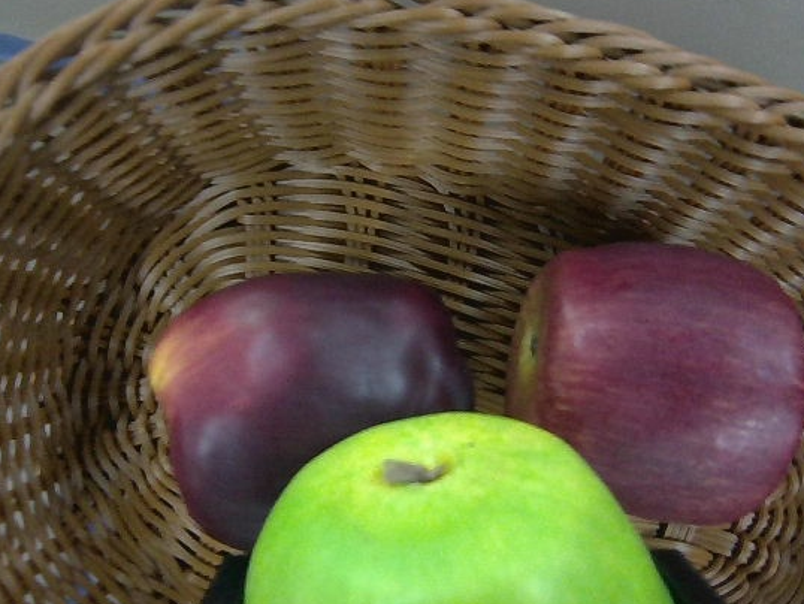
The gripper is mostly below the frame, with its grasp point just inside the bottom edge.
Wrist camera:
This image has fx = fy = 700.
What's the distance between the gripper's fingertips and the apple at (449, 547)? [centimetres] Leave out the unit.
4.7
